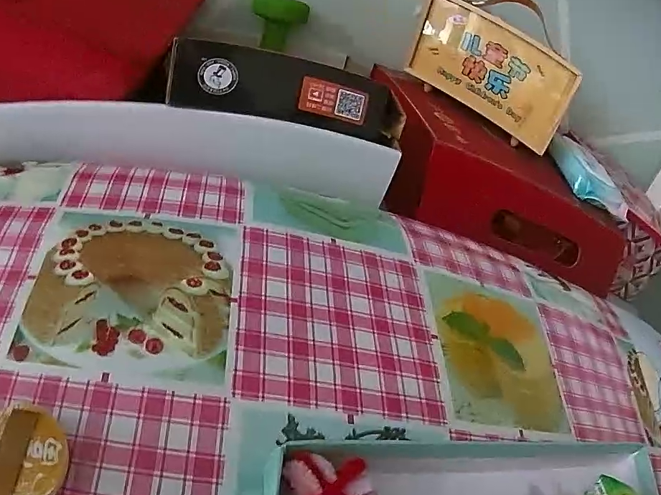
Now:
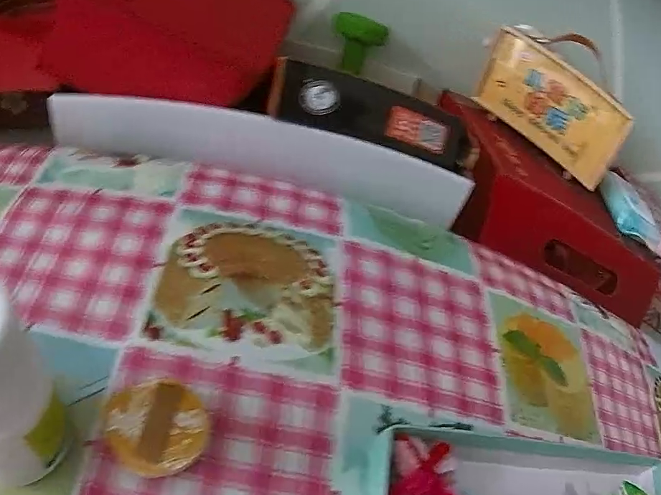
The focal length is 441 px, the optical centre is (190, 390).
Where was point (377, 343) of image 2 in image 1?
[281, 342]
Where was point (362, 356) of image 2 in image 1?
[261, 359]
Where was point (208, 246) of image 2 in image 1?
[85, 250]
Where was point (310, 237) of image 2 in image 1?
[204, 228]
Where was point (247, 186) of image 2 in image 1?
[139, 180]
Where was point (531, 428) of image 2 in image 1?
[481, 424]
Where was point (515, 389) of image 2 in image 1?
[460, 380]
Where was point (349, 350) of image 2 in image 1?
[245, 353]
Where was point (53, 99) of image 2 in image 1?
out of view
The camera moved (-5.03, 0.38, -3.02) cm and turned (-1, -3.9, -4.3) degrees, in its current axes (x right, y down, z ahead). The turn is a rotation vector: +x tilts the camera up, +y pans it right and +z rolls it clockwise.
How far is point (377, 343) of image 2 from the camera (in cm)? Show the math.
Same point in image 1: (281, 342)
Lens distortion: too large to triangulate
Depth ≈ 25.4 cm
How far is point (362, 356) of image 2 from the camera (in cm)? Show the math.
Same point in image 1: (261, 359)
Lens distortion: too large to triangulate
Depth ≈ 24.9 cm
